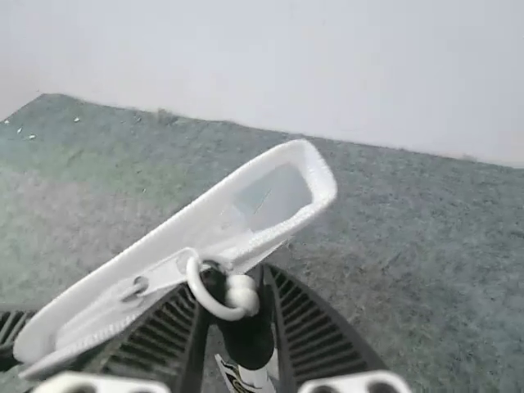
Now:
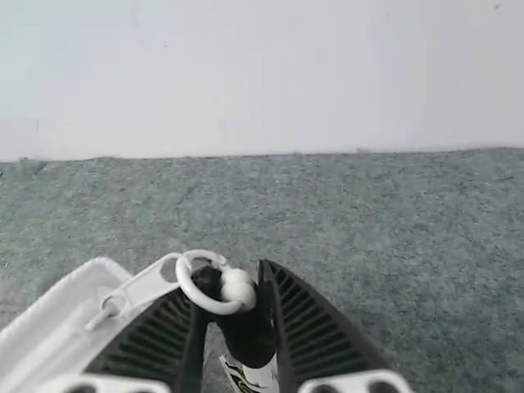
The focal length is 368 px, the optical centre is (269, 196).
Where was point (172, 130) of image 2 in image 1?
[295, 108]
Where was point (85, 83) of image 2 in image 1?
[238, 54]
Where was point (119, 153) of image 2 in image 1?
[242, 120]
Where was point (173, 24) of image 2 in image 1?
[330, 16]
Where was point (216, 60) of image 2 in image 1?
[357, 52]
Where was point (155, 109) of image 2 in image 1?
[287, 87]
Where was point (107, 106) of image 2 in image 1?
[248, 77]
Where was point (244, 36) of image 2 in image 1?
[389, 35]
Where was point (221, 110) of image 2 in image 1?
[346, 97]
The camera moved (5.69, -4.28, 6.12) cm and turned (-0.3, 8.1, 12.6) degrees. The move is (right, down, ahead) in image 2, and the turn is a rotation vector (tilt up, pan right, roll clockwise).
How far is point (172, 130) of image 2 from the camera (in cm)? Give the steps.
In image 1: (295, 108)
Lens distortion: small
Corrected for the turn = (295, 108) rotated by (0.3, -8.1, -12.6) degrees = (223, 108)
Parallax in x = 223 − 172 = 51 px
Pixels from centre = 223 − 269 = -46 px
Depth = (focal length × move right − pixels from centre × move ahead) ÷ parallax = (368 × 5.69 − (-46) × 6.12) ÷ 51 = (2093.92 − (-281.52)) ÷ 51 = 2375.44 ÷ 51 = 46.6 cm
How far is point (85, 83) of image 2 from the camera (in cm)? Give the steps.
In image 1: (238, 54)
Lens distortion: small
Corrected for the turn = (238, 54) rotated by (0.3, -8.1, -12.6) degrees = (153, 64)
Parallax in x = 153 − 85 = 68 px
Pixels from centre = 153 − 269 = -116 px
Depth = (focal length × move right − pixels from centre × move ahead) ÷ parallax = (368 × 5.69 − (-116) × 6.12) ÷ 68 = (2093.92 − (-709.92)) ÷ 68 = 2803.84 ÷ 68 = 41.2 cm
